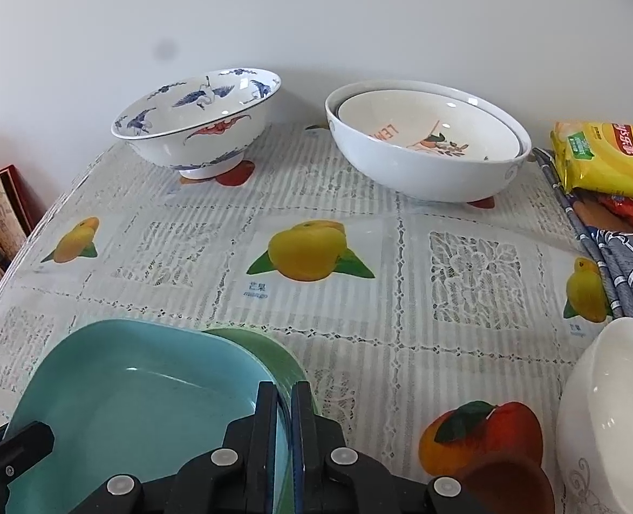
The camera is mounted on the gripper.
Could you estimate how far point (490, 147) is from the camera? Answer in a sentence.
That's 30.5 cm.
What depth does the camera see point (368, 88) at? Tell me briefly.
Roughly 34.4 cm from the viewpoint.
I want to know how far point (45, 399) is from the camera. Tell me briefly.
Depth: 12.2 cm.
